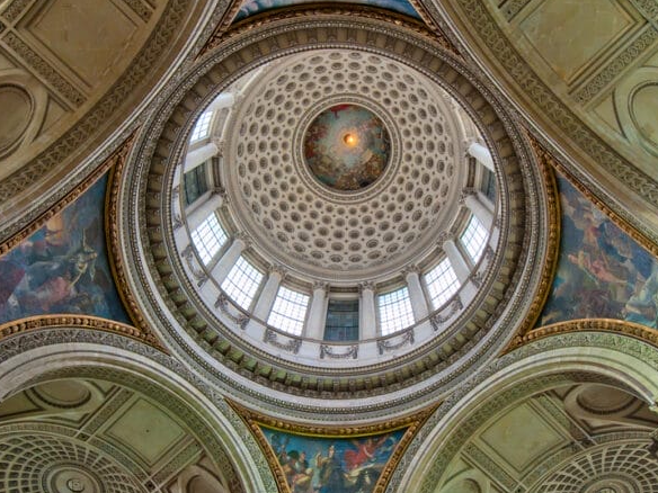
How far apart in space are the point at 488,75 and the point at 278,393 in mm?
9968

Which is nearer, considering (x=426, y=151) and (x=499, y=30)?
(x=499, y=30)

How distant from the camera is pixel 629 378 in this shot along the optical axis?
39.5 feet

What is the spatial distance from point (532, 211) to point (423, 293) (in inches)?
297

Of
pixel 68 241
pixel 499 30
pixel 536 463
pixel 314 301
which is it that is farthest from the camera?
pixel 314 301

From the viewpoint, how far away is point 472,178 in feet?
74.0

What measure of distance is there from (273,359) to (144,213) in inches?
209

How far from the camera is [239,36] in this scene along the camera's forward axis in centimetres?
1366

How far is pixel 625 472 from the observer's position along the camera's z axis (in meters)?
16.0

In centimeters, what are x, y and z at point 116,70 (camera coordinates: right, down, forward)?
(-393, -327, 1212)

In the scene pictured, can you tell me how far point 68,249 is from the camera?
532 inches

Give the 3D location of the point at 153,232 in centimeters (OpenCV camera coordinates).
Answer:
(-431, -35, 1606)

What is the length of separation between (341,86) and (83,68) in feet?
45.6

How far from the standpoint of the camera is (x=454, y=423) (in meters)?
15.5

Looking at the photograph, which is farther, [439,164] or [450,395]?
[439,164]

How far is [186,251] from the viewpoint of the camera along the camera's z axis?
19.2m

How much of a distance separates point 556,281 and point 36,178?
1112cm

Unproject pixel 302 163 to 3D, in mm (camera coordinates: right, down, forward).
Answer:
(-1038, -3311, 25839)

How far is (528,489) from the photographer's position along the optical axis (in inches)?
629

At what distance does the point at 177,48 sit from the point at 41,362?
6.48 metres

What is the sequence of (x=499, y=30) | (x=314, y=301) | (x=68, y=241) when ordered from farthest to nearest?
(x=314, y=301) → (x=68, y=241) → (x=499, y=30)

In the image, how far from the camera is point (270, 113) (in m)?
24.6

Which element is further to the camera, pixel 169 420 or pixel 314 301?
pixel 314 301
